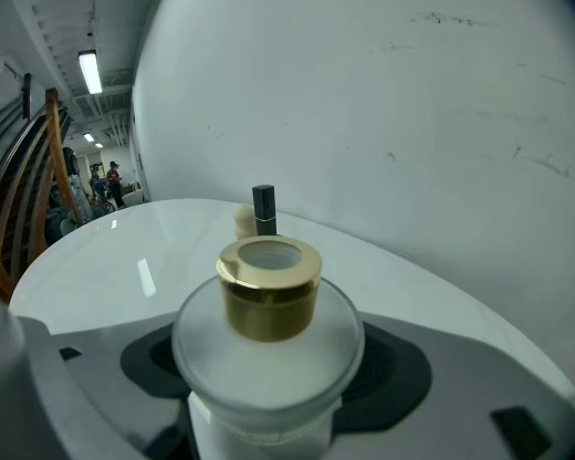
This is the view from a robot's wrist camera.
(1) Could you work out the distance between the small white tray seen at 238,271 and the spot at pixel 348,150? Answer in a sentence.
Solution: I can't tell, because I don't see any small white tray.
(2) Guess how far the beige ball is from the lens. Answer in a sentence.
Solution: From the lens, the beige ball is about 238 mm away.
